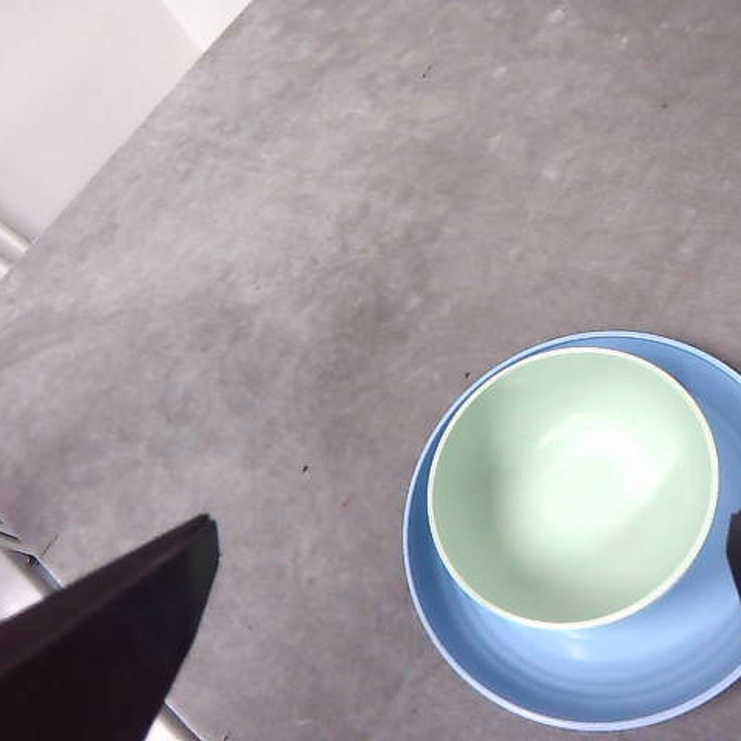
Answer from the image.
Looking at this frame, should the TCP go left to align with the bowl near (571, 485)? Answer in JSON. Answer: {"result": false}
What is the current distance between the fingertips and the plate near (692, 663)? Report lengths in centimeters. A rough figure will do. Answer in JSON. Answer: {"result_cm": 23}
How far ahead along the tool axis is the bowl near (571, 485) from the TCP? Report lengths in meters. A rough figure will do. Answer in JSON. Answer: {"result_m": 0.22}
